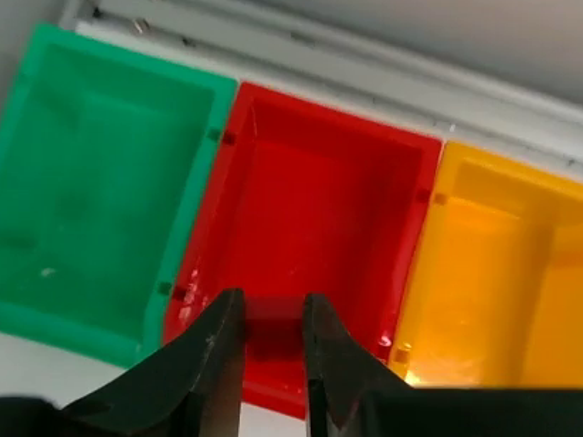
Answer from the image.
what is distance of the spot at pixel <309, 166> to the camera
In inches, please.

Its depth is about 15.0 in.

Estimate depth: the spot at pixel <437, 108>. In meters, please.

Its depth is about 0.417 m.

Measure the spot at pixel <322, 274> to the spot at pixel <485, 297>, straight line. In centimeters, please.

Roughly 11.3 cm in a straight line.

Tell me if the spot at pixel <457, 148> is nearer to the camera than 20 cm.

nope

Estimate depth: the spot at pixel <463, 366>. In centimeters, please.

Roughly 36.7 cm.

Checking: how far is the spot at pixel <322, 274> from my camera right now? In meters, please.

It's 0.373 m away.

